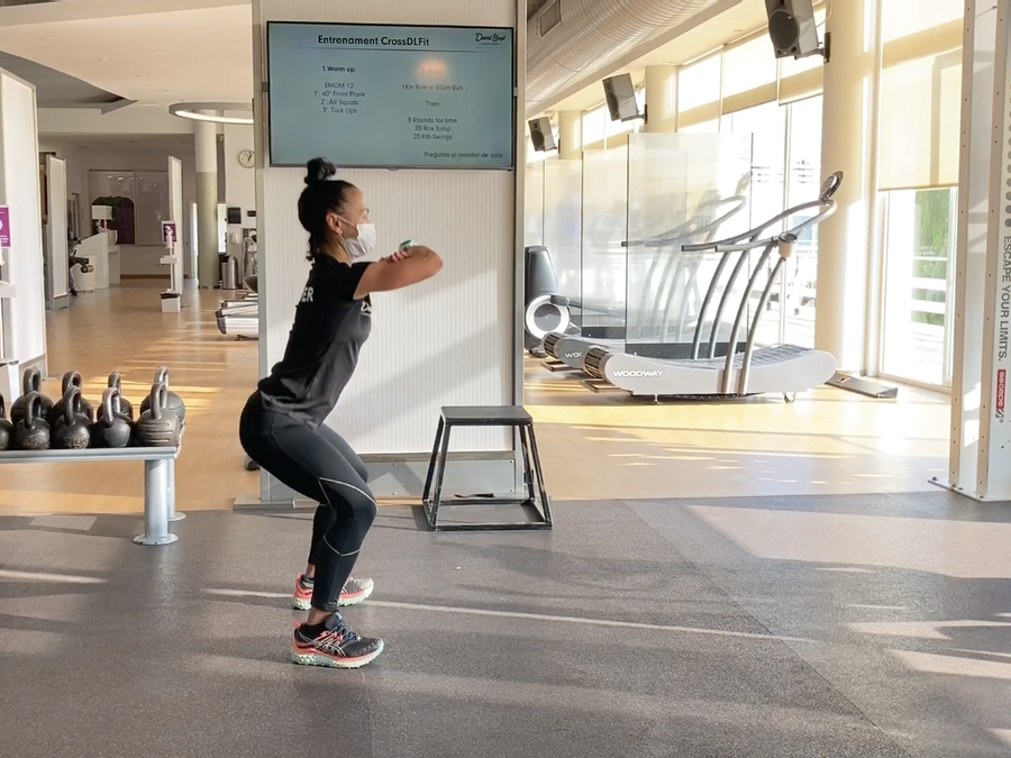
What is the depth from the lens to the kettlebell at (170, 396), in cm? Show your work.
Opposite edges: (165, 365), (143, 414)
Real size parallel to the image plane: about 22.8 cm
Size in the image = sqrt((165 - 143)^2 + (414 - 365)^2) = 54 px
Focal length: about 1170 px
Distance from the camera = focal length * real size / size in the image = 1170 * 22.8 / 54 = 494.0 cm
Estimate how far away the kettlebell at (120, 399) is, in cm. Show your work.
Opposite edges: (112, 371), (131, 420)
Real size parallel to the image plane: about 21.4 cm
Size in the image = sqrt((131 - 112)^2 + (420 - 371)^2) = 53 px
Distance from the camera = focal length * real size / size in the image = 1170 * 21.4 / 53 = 472.4 cm
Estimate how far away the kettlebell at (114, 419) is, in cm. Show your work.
Opposite edges: (112, 386), (112, 447)
Real size parallel to the image plane: about 24.3 cm
Size in the image = 447 - 386 = 61 px
Distance from the camera = focal length * real size / size in the image = 1170 * 24.3 / 61 = 466.1 cm
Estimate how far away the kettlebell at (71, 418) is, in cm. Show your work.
Opposite edges: (74, 386), (71, 449)
Real size parallel to the image plane: about 25.1 cm
Size in the image = sqrt((74 - 71)^2 + (449 - 386)^2) = 63 px
Distance from the camera = focal length * real size / size in the image = 1170 * 25.1 / 63 = 466.1 cm
